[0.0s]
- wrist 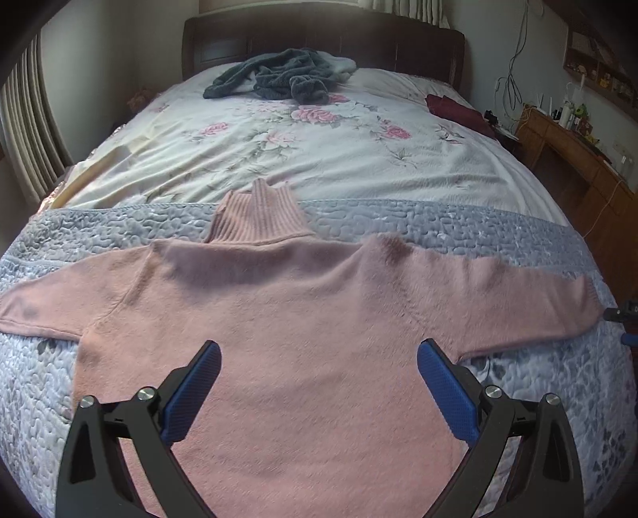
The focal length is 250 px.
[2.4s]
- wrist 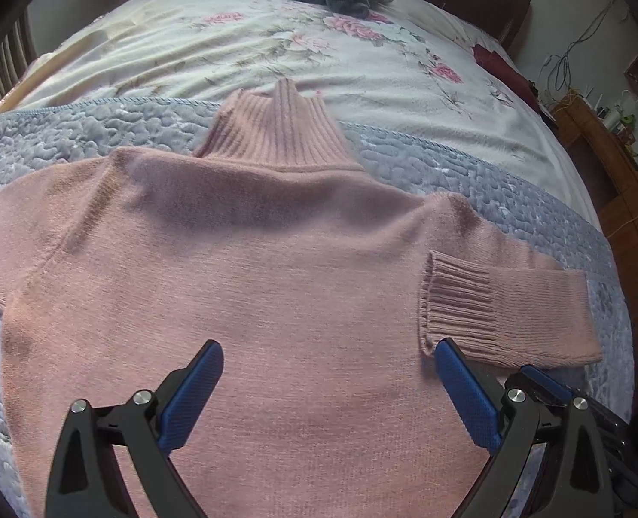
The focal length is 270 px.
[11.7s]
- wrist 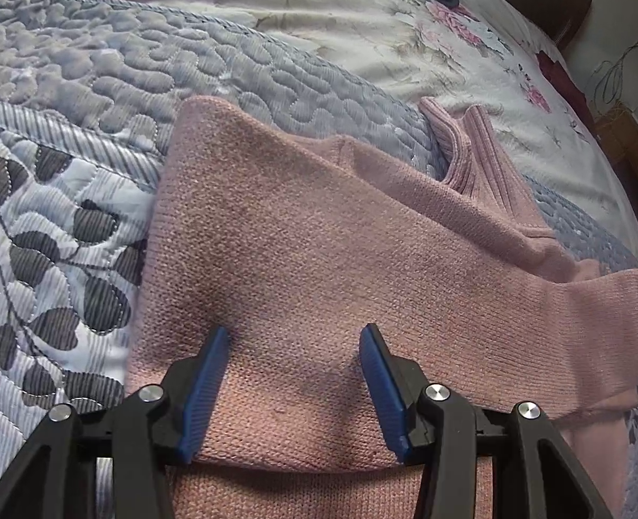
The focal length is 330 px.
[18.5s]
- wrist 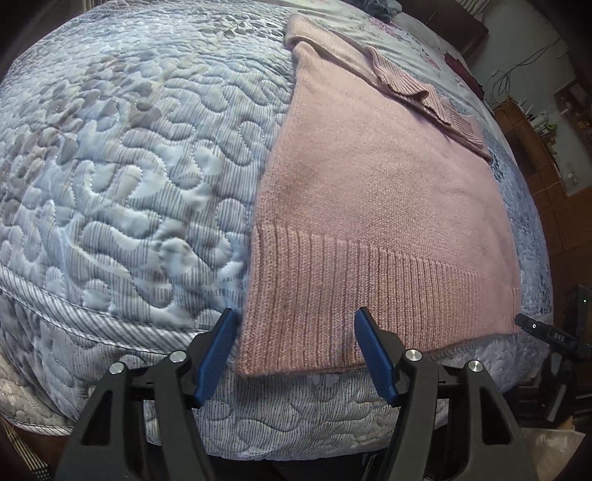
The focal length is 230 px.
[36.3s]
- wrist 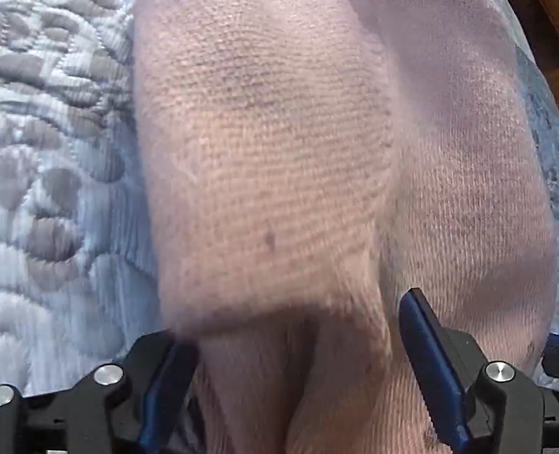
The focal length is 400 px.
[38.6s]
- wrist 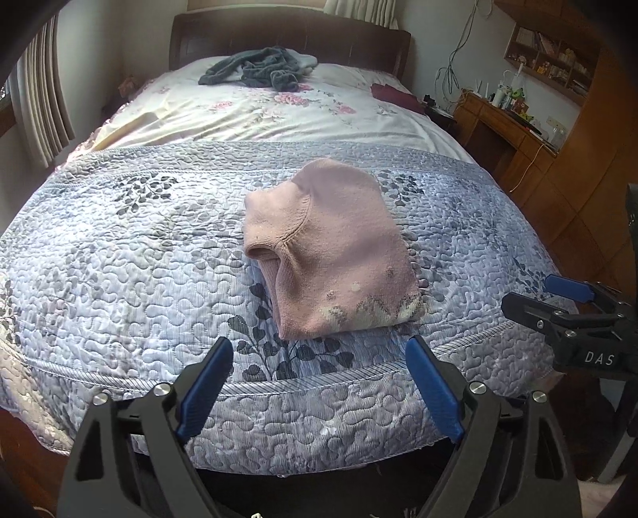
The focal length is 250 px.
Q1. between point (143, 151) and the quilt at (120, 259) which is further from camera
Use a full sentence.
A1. Between point (143, 151) and the quilt at (120, 259), the one lying at greater depth is point (143, 151).

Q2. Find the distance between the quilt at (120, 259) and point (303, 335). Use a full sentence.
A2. The distance separating the quilt at (120, 259) and point (303, 335) is roughly 12.7 inches.

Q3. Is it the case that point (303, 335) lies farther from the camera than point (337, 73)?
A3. no

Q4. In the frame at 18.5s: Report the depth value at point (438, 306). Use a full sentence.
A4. The z-distance from the camera to point (438, 306) is 6.2 inches.

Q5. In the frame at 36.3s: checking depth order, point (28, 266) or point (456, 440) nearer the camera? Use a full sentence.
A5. Of point (28, 266) and point (456, 440), the one in front from the camera's view is point (456, 440).

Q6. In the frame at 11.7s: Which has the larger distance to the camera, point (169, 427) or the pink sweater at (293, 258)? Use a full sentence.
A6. Comparing point (169, 427) with the pink sweater at (293, 258), the object at greater depth is the pink sweater at (293, 258).

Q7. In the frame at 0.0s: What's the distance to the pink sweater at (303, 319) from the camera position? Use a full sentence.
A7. The pink sweater at (303, 319) is at a depth of 10.4 inches.

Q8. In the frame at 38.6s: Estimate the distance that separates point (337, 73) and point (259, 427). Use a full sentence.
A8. Between point (337, 73) and point (259, 427), the distance is 66.5 inches.

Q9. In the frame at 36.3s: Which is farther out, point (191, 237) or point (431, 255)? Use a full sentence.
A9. Between point (431, 255) and point (191, 237), the one that lies farther from the camera is point (431, 255).

